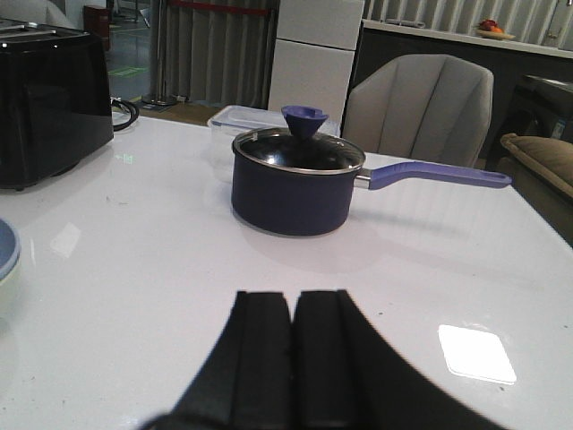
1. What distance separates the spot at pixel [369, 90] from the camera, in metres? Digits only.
1.569
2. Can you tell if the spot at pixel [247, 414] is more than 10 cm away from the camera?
No
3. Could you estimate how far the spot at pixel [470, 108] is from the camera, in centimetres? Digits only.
145.0
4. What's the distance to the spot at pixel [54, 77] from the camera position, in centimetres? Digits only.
56.2
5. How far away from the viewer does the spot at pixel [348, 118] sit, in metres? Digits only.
1.587
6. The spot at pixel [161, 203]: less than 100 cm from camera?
Yes
